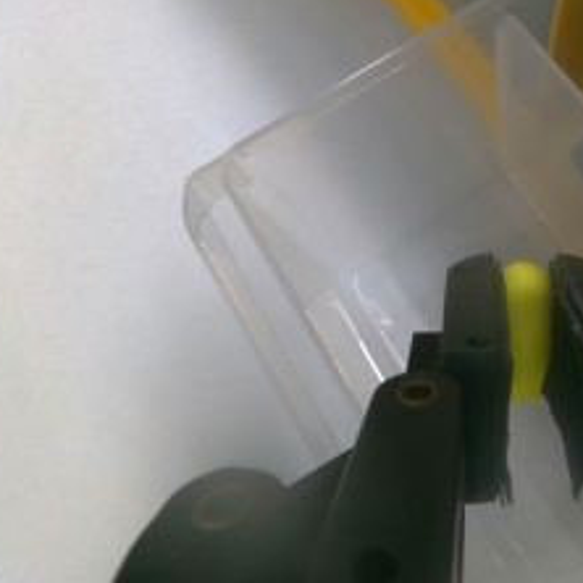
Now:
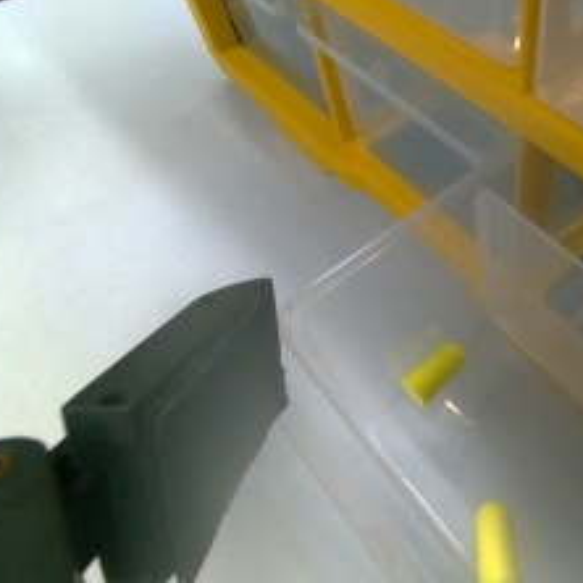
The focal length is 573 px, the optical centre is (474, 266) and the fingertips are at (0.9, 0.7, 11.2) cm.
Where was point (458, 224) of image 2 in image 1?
[480, 49]
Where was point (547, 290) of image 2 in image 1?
[574, 146]
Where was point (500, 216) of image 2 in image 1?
[525, 54]
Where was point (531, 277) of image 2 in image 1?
[557, 128]
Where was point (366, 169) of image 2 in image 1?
out of view
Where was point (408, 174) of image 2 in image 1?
out of view
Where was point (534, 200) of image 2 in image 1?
[575, 32]
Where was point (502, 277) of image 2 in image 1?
[524, 123]
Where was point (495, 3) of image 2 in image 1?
out of view
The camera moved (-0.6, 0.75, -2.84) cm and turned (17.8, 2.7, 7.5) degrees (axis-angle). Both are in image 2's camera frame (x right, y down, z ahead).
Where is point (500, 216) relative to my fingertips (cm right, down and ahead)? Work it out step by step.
In image 1: (525, 54)
Lens distortion: small
Without the rotation = (525, 54) rotated by (-17.8, -2.7, -7.5) degrees = (480, 238)
Disparity in y = 238 - 216 = 22 px
Pixels from centre = 238 - 266 = -28 px
Depth = (focal length * move down - pixels from centre * move ahead) / disparity = (573 * 0.75 - (-28) * (-2.84)) / 22 = (429.75 - 79.52) / 22 = 350.23 / 22 = 15.9 cm
Right of the camera = (x - centre x) * depth / focal length = (500 - 474) * 15.9 / 573 = 0.7 cm
Down from the camera = (y - centre y) * depth / focal length = (216 - 266) * 15.9 / 573 = -1.4 cm
From the fingertips = (right, down, depth) - fingertips = (0.7, -1.4, 15.9) - (0.9, 0.7, 11.2) = (-0.2, -2.1, 4.7) cm
If I closed now, would that point be between the fingertips? no
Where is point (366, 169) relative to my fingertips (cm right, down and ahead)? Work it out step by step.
In image 1: out of view, so can't triangulate
Depth by eye: about 27.4 cm
Right of the camera = (x - centre x) * depth / focal length = (366 - 474) * 27.4 / 573 = -5.2 cm
Down from the camera = (y - centre y) * depth / focal length = (169 - 266) * 27.4 / 573 = -4.6 cm
From the fingertips = (right, down, depth) - fingertips = (-5.2, -4.6, 27.4) - (0.9, 0.7, 11.2) = (-6.1, -5.3, 16.2) cm
If I closed now, would that point be between the fingertips? no
